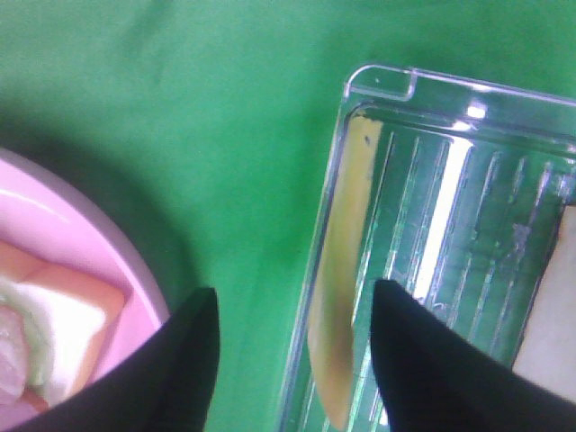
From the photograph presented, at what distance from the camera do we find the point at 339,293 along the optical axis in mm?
127

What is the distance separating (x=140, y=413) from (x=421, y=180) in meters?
0.158

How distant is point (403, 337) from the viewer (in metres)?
0.093

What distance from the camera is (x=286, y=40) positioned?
0.186 m

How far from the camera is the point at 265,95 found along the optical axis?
0.626 ft

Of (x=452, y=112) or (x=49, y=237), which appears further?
(x=49, y=237)

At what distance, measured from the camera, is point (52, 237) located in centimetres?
19.9

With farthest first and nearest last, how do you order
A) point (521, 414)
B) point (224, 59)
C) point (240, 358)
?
1. point (240, 358)
2. point (224, 59)
3. point (521, 414)

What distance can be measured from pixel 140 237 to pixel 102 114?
5.6 cm

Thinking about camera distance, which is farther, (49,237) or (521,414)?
(49,237)

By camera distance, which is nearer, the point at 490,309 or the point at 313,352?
the point at 313,352

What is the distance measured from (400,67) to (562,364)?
0.435 ft

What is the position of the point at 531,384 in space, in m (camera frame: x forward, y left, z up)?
(0.073, -0.039, -0.030)

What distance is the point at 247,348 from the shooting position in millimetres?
214

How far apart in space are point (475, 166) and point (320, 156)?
6.7cm

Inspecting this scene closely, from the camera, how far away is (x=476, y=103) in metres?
0.152

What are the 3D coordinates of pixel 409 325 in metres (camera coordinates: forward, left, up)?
(0.093, -0.025, -0.026)

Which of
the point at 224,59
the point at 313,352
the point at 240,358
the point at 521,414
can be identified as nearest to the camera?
the point at 521,414

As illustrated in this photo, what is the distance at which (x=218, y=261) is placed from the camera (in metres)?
0.206

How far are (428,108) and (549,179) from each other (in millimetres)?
82

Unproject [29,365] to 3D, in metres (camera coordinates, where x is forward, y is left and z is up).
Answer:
(0.188, 0.107, -0.069)

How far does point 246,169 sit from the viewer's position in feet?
0.648

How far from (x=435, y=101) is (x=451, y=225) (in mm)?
70
